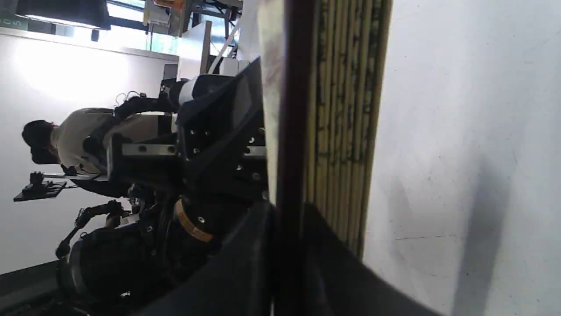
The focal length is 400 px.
From the camera's point of view, which is nearer: the spot at (510,284) or the spot at (20,13)?
Answer:
the spot at (510,284)
Along the viewing direction, how far away is the spot at (491,116)?
Answer:
0.2m
What's the 3D distance the spot at (143,42) to the spot at (491,116)?
Answer:
4.4m
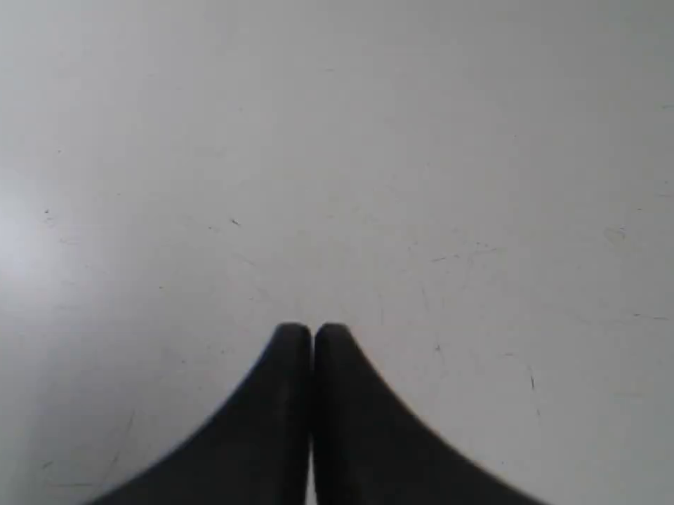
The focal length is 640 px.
From the camera's point of view, which is nearer: the spot at (565,73) or the spot at (218,286)?
Answer:
the spot at (218,286)
Along the viewing direction, how far away is the spot at (69,19)?
Answer:
0.5m
What's the 3D distance the spot at (565,73) to the spot at (411,25)?
Answer:
0.1m
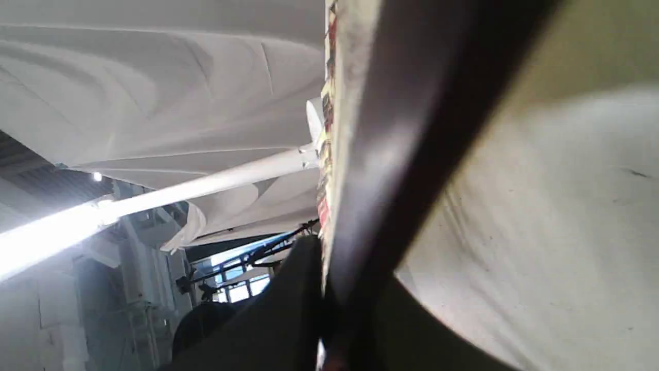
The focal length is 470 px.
From the camera's point of view, which is nearer: the spot at (121,45) or the spot at (515,343)?
Answer:
the spot at (515,343)
Along the viewing direction, how far away is the spot at (183,307)?
Answer:
6.3m
What's the 3D distance the spot at (629,343) to the spot at (13,286)?
Answer:
4.8m
